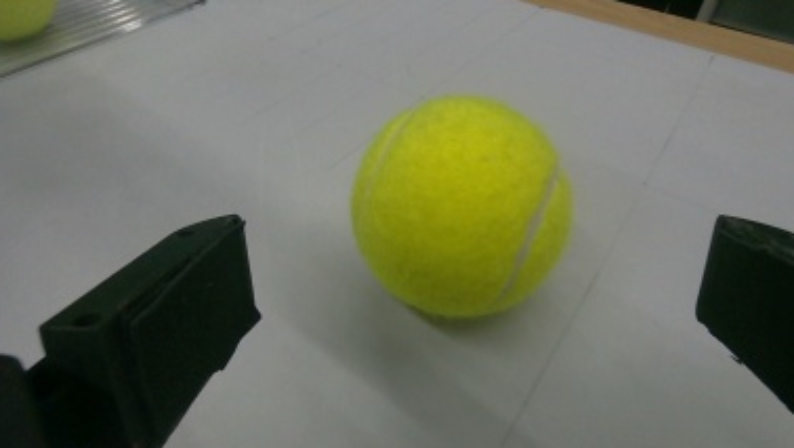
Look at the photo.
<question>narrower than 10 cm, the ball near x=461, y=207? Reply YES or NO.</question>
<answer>YES</answer>
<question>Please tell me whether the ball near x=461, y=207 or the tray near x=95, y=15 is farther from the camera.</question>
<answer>The tray is more distant.</answer>
